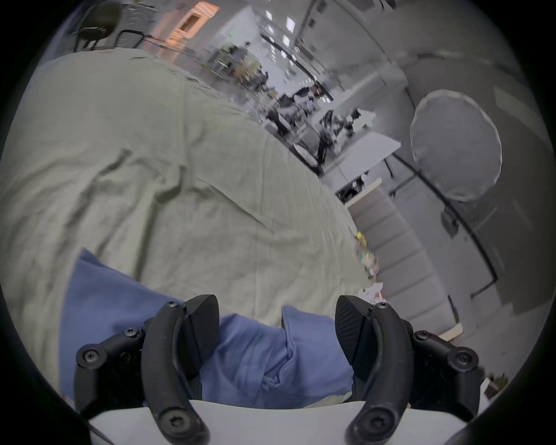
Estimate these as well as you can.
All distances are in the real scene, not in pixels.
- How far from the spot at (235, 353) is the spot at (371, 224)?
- ~114.6 cm.
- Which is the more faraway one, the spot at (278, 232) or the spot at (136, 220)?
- The spot at (278, 232).
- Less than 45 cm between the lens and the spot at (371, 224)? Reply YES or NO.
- NO.
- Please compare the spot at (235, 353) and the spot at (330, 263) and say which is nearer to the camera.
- The spot at (235, 353).
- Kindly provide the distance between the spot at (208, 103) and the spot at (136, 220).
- ~57.0 cm.
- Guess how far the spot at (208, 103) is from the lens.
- ~48.0 cm.
